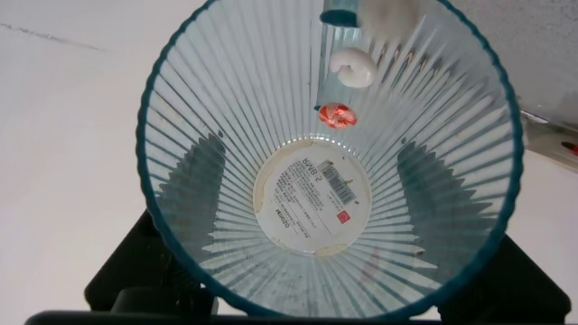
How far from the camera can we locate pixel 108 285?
0.218 feet

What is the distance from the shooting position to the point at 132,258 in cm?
7.1
